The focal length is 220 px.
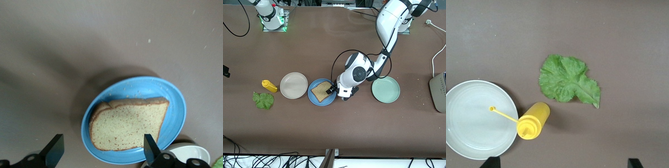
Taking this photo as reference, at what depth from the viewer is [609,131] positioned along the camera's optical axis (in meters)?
0.541

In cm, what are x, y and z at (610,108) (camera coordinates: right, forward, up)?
(13.5, 53.5, -6.1)

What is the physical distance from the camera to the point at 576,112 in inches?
21.54

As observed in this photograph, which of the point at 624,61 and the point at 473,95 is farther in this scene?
the point at 473,95

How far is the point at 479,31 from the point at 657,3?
43.5cm

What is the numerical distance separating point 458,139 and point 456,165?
78 mm

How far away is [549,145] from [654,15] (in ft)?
1.356

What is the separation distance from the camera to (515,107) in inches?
21.20

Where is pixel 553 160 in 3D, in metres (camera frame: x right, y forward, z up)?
(-0.010, 0.567, -0.199)

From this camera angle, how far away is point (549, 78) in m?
0.542

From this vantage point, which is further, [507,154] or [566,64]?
[507,154]

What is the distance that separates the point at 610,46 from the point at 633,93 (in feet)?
0.423

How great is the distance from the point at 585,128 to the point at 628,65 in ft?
0.627

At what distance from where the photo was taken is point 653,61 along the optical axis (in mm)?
509

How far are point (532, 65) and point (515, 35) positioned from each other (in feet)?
0.277

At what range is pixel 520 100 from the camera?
561 millimetres

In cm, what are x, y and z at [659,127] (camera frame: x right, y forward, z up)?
(25.9, 52.4, -11.0)

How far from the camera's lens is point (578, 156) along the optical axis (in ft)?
1.830

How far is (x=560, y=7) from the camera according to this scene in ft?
1.715

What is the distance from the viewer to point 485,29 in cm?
55.1

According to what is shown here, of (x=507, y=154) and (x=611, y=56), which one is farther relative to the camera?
(x=507, y=154)
